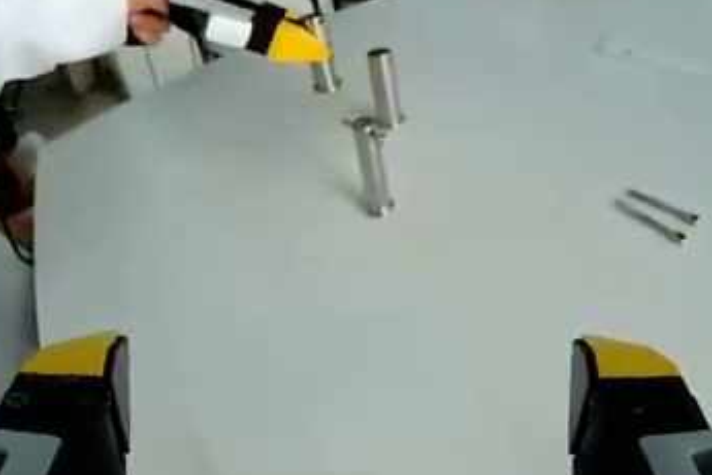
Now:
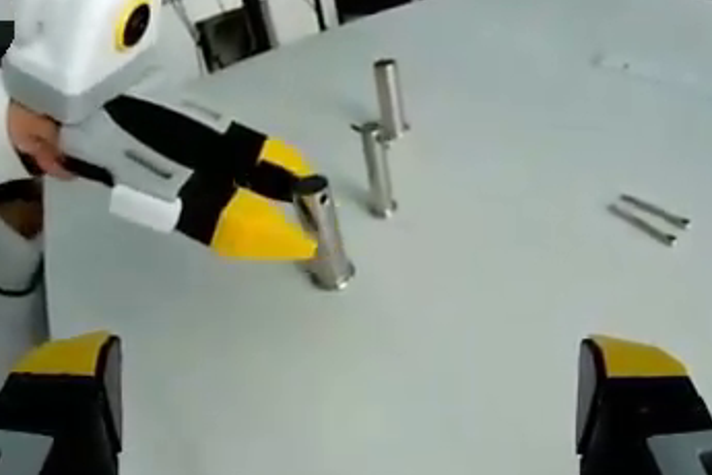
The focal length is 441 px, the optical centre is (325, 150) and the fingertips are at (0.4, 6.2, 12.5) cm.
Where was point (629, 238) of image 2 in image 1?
[636, 235]
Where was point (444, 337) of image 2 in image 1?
[444, 342]
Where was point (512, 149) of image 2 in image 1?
[513, 142]
